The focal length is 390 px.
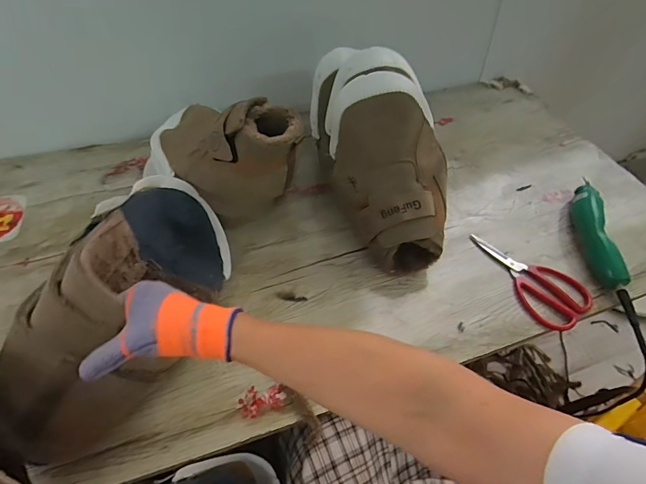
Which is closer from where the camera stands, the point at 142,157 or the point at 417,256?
the point at 417,256

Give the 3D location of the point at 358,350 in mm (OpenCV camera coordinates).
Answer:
(29, 89, 318)

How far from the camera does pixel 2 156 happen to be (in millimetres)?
700

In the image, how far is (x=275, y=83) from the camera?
776mm

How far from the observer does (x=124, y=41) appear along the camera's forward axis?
716 millimetres

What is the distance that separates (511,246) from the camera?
0.66m

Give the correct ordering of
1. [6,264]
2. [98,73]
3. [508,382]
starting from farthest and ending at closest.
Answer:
[508,382]
[98,73]
[6,264]

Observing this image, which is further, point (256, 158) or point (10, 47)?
point (10, 47)

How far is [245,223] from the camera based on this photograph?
0.63 m

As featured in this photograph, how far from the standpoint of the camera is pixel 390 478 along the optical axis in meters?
0.50

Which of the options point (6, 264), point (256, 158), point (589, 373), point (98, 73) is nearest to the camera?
point (256, 158)

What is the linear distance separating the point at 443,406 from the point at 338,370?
8.8cm

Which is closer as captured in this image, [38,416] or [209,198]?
[38,416]

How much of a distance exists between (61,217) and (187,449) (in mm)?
445

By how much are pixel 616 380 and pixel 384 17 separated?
1117 mm

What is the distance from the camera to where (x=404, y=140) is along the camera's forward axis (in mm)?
530

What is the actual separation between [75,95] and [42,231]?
0.28m

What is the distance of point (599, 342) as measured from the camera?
3.481ft

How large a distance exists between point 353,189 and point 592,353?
938 mm

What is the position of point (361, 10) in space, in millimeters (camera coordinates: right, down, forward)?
(91, -554, 920)

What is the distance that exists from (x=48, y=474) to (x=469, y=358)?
494 millimetres

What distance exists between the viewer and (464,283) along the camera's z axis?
0.59 metres

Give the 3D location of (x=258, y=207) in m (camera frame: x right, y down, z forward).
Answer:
(-0.096, -0.051, 0.572)
